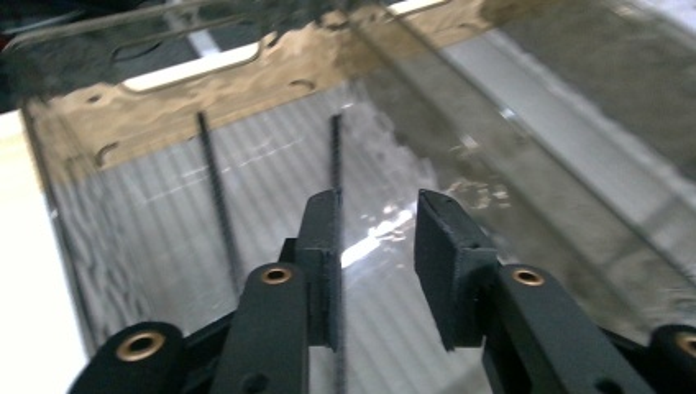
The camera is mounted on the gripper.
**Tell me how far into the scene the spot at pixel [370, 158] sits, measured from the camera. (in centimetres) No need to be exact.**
24 centimeters

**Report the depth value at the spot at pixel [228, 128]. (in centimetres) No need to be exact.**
24 centimeters

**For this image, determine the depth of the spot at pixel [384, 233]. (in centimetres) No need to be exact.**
21 centimeters

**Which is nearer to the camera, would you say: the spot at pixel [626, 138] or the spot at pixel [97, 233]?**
the spot at pixel [97, 233]

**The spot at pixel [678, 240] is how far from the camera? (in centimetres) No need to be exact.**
23 centimeters

